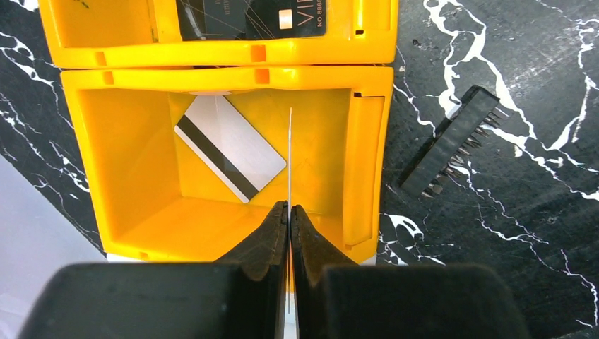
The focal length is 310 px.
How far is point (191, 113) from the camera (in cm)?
23.9
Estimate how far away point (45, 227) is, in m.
0.35
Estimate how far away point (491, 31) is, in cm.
17.0
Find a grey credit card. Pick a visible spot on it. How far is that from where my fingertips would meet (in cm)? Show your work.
Where the fingertips would meet: pixel (289, 208), depth ≈ 14.9 cm
Grey credit card: pixel (212, 127), depth ≈ 23.7 cm
Ahead = object depth - fingertip depth = 23.7 - 14.9 = 8.8 cm
Right of the fingertips ≈ -6.1 cm
Down from the fingertips ≈ -5.3 cm
Straight-line distance = √(ahead² + right² + down²) = √(8.8² + (-6.1)² + (-5.3)²) = 11.9 cm
